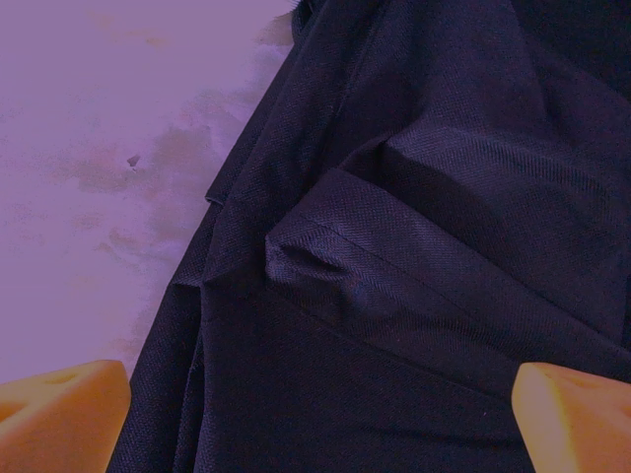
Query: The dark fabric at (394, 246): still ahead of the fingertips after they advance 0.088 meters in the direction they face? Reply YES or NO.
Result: NO.
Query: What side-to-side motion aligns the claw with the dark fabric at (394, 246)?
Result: 0.029 meters to the right.
